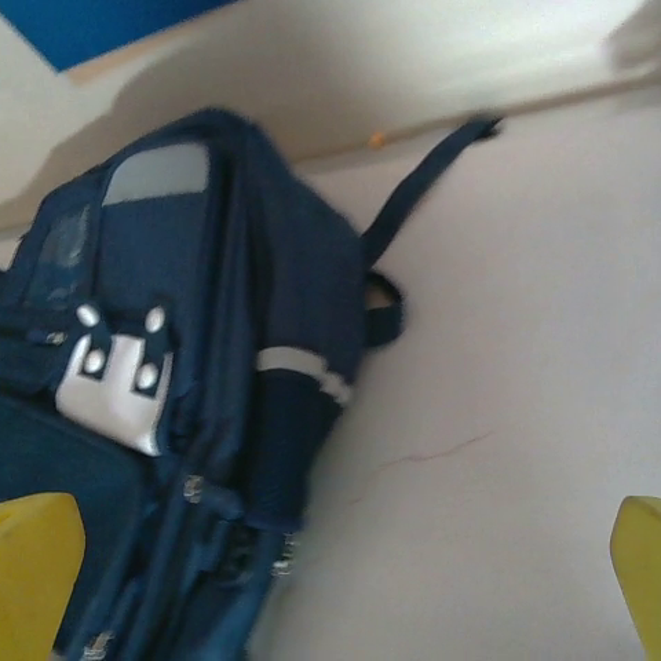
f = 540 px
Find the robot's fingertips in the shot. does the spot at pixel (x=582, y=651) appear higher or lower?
Lower.

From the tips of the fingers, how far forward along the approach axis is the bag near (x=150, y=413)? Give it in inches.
7.0

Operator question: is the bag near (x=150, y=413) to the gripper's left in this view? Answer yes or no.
Yes.

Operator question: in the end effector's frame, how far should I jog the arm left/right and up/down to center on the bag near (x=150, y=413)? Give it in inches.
left: 4.3 and down: 4.1

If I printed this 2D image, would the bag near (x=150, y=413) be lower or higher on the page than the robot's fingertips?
Higher.

